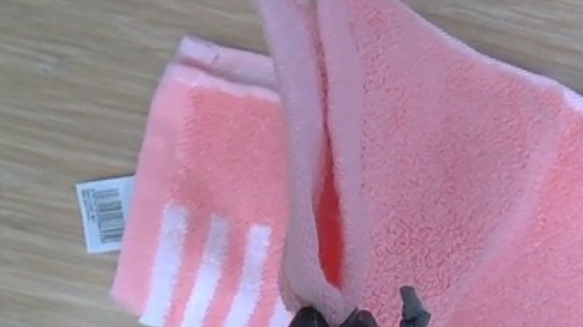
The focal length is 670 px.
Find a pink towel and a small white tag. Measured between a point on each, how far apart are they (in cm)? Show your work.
Pink towel: pixel (547, 218), depth ≈ 28.1 cm
Small white tag: pixel (102, 197), depth ≈ 28.8 cm
Offset in the image plane ≈ 18.9 cm
Depth offset = 28.8 - 28.1 = 0.7 cm
Straight-line distance = sqrt(offset in the image plane^2 + depth offset^2) = sqrt(18.9^2 + 0.7^2) = 18.9 cm
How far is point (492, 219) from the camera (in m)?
0.279
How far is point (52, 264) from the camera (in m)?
0.296
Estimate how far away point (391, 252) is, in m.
0.273
